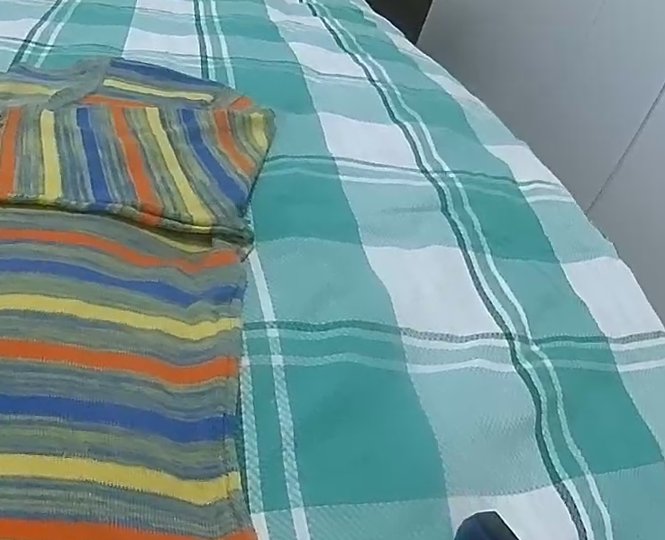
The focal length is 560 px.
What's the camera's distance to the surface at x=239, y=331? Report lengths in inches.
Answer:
~10.3 inches
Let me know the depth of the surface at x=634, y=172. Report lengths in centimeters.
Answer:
~111.8 centimeters
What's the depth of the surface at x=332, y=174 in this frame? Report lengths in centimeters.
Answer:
~39.9 centimeters
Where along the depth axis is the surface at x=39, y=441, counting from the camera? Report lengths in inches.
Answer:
~7.2 inches
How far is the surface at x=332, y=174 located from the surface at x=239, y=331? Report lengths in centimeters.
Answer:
~17.4 centimeters
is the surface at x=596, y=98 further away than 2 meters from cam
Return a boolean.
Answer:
False
